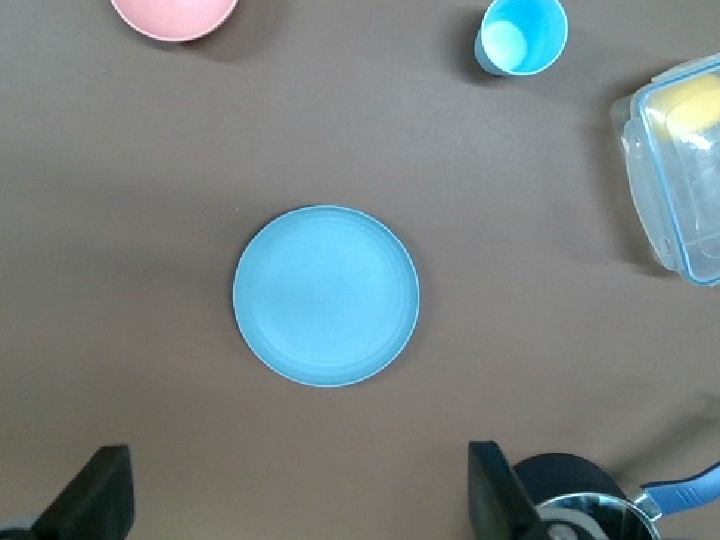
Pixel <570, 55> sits 22.9 in from the camera.
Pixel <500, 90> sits 23.2 in from the camera.
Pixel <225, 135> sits 23.5 in from the camera.
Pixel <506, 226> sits 24.3 in from the camera.
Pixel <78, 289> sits 24.8 in from the camera.
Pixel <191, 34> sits 21.2 in from the camera.
